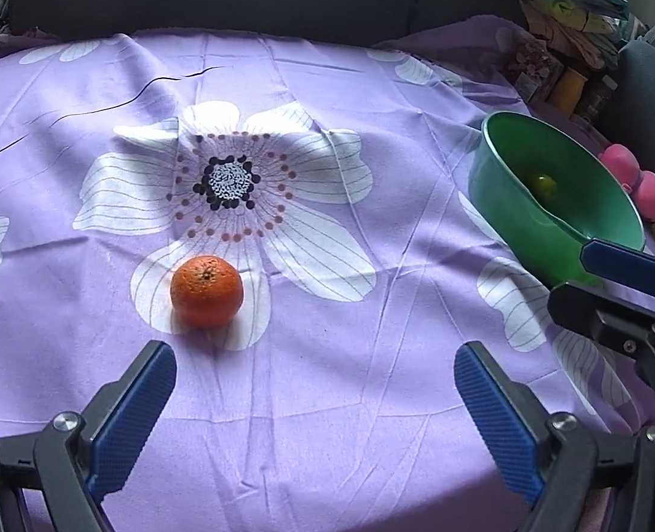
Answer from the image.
The spot at pixel (x=275, y=437) — depth? Round it.
0.17 m
Depth of the spot at pixel (x=31, y=277) from the viewer? Round it.
0.18 m
what depth is the spot at pixel (x=26, y=292) at
Round it.
0.17 m
